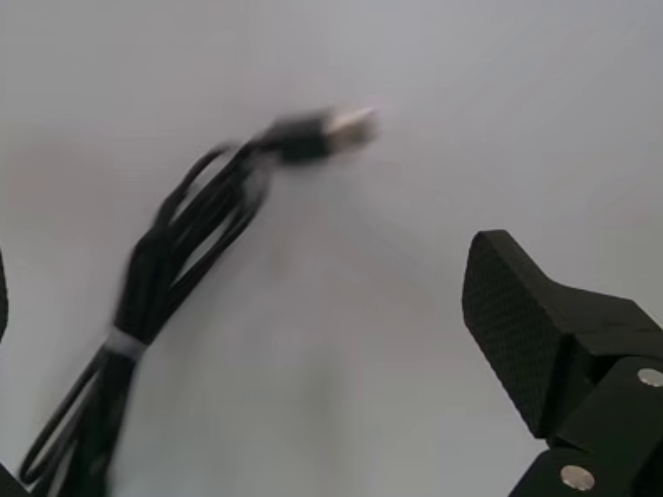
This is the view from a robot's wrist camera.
Checking: how far is pixel column 226, row 67 from my camera right now?
Answer:
It's 24.5 centimeters away.
Tell me the distance between pixel column 560, row 194 and pixel column 334, row 435.
Answer:
Around 10.8 centimeters, point to point.
From where this photo was taken, how far away is pixel column 318, row 368?
Answer:
23.9 centimeters or so.
How far is pixel column 570, row 251 from me, looking through this camera?
Answer:
25.5 centimeters or so.
